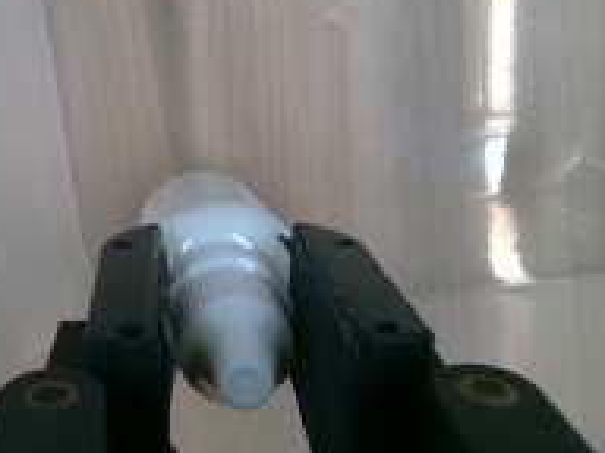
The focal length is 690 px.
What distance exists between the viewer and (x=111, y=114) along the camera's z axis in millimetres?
163

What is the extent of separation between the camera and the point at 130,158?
166 millimetres

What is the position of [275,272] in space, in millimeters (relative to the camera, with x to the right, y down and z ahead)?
(-4, 7, 106)

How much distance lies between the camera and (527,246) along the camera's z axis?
188 mm

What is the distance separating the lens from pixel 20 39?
0.15m

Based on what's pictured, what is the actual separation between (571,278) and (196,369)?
5.14 inches

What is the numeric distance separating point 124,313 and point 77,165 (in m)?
0.10

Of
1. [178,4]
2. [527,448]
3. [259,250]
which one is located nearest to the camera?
[527,448]

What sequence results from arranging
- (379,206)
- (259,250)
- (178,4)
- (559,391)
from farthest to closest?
(559,391)
(379,206)
(178,4)
(259,250)

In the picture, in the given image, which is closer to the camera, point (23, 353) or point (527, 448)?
point (527, 448)

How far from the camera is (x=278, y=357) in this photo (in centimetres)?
9.3

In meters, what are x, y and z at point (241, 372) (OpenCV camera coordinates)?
(-0.008, 0.019, 0.087)

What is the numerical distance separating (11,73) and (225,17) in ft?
0.17

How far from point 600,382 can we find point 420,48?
0.10 m

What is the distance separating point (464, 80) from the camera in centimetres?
17.5

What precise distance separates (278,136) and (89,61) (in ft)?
0.16

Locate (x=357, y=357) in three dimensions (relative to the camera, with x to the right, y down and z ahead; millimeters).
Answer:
(6, 14, 77)

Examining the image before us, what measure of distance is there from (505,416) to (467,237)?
4.65 inches

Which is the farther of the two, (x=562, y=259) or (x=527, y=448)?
(x=562, y=259)

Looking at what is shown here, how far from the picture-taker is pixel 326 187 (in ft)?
0.58

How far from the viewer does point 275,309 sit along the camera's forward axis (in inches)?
3.77

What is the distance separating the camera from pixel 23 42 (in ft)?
0.51
